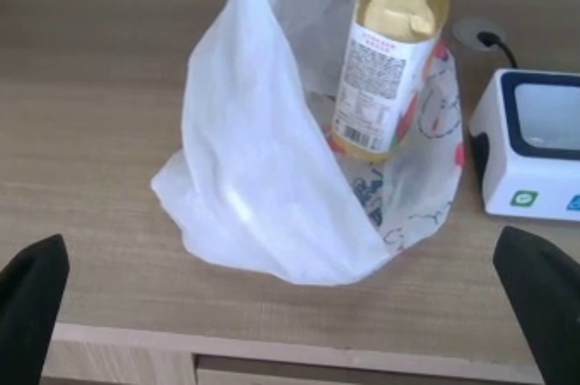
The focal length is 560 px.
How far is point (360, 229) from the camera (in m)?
0.375
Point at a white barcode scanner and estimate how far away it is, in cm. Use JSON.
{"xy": [551, 162], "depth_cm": 43.0}
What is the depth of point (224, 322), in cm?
41.2
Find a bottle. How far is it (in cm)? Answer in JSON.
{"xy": [403, 5], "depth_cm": 38.7}
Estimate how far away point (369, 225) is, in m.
0.378
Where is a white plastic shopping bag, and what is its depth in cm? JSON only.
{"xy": [297, 213], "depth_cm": 37.6}
